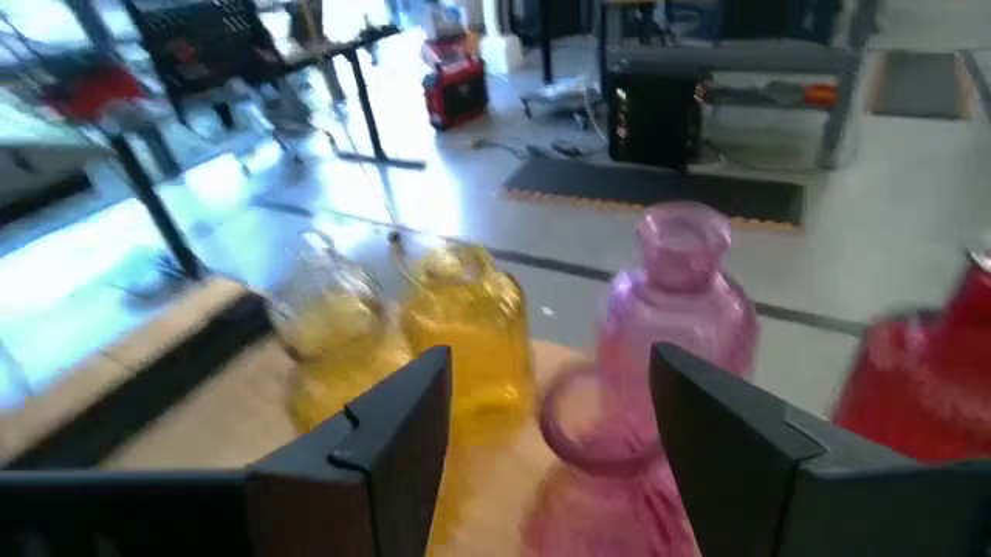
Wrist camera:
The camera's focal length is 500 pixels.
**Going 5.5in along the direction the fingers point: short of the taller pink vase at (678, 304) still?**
No

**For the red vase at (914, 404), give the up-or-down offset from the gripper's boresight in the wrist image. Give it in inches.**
1.4in down

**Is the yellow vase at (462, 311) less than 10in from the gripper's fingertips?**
Yes

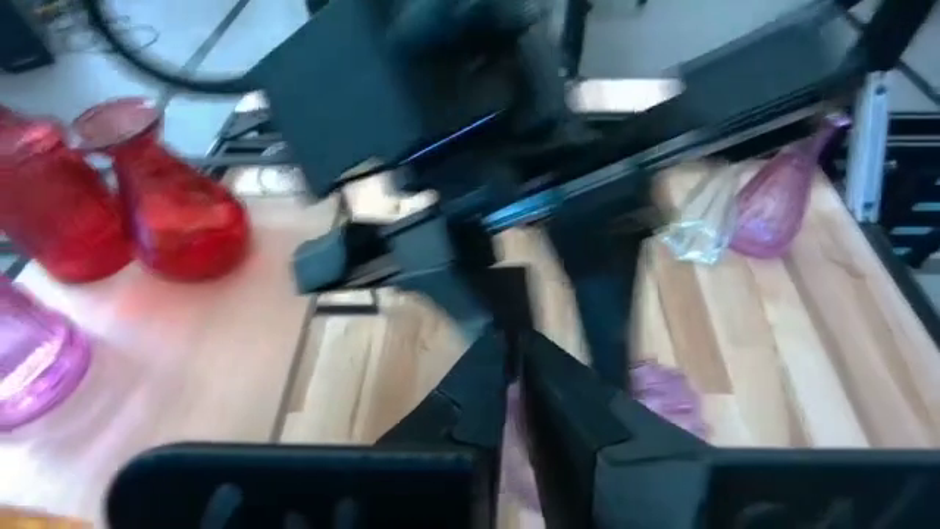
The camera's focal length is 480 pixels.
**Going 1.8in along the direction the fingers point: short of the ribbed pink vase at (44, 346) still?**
Yes

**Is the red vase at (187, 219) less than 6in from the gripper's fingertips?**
No

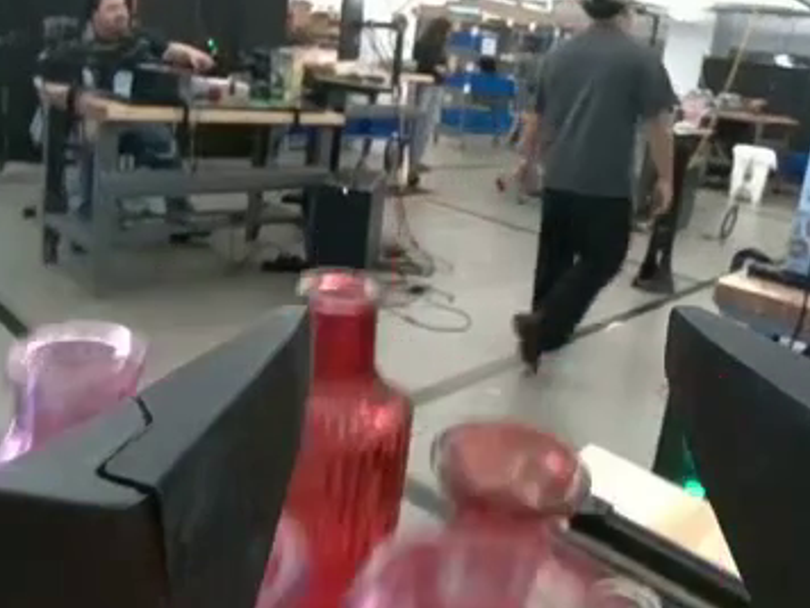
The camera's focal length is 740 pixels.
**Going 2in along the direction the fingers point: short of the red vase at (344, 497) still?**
Yes

